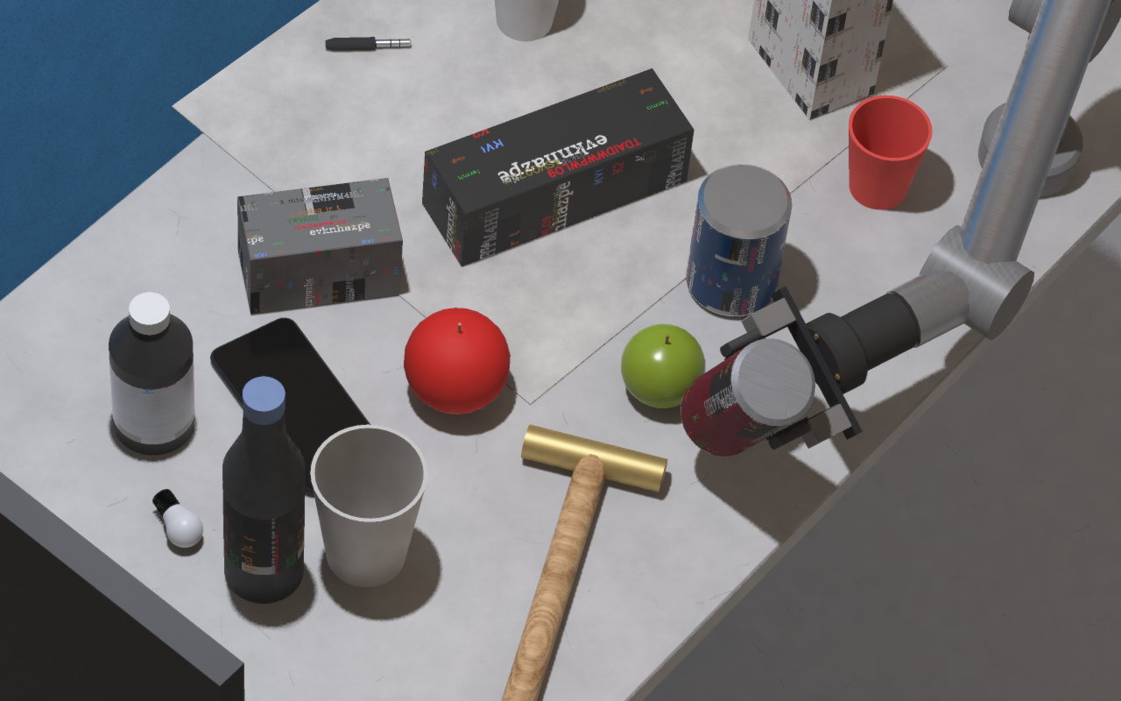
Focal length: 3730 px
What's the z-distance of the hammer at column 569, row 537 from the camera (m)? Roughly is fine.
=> 2.8
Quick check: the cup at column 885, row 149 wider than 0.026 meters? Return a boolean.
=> True
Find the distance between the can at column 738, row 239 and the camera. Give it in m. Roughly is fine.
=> 2.9
